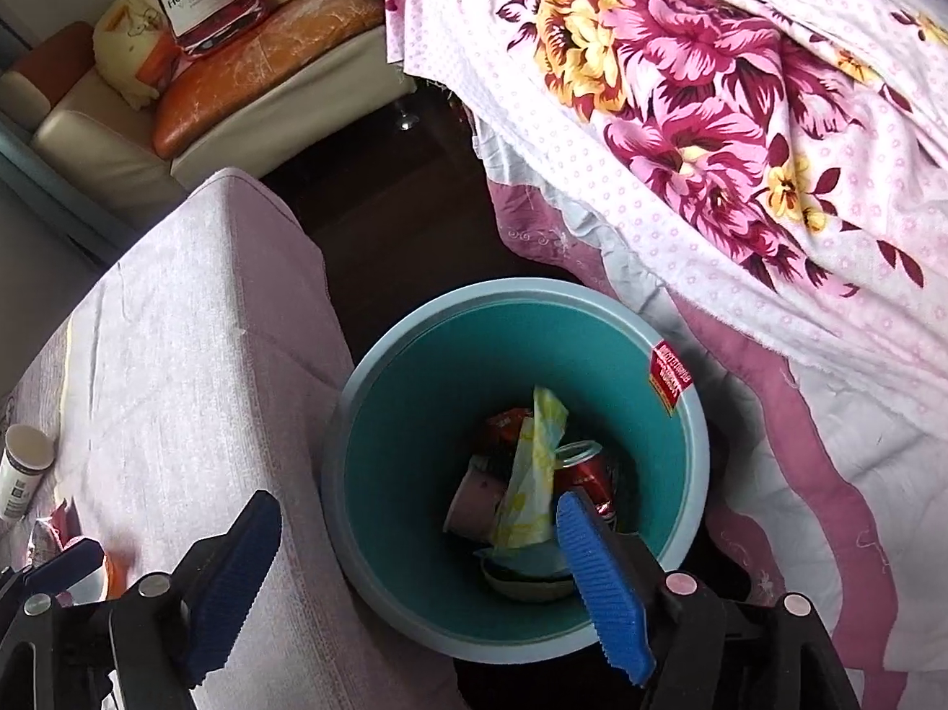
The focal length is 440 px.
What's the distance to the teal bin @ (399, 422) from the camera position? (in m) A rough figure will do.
Approximately 0.34 m.
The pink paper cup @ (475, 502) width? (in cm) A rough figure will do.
My estimate is 4 cm.
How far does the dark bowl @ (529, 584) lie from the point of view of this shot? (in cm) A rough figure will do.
Somewhere near 32 cm.
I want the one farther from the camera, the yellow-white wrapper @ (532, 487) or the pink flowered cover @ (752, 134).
That would be the yellow-white wrapper.
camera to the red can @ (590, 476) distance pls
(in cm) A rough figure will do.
It's 34 cm away.
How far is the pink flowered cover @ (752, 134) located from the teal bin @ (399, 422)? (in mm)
Roughly 300 mm.
